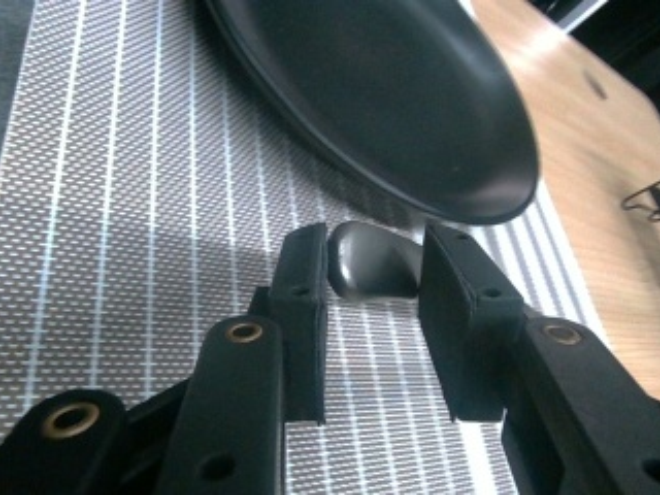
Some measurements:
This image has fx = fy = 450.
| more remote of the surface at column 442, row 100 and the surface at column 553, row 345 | The surface at column 442, row 100. |
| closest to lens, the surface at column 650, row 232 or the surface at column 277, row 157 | The surface at column 277, row 157. |
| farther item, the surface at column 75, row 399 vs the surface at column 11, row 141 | The surface at column 11, row 141. |
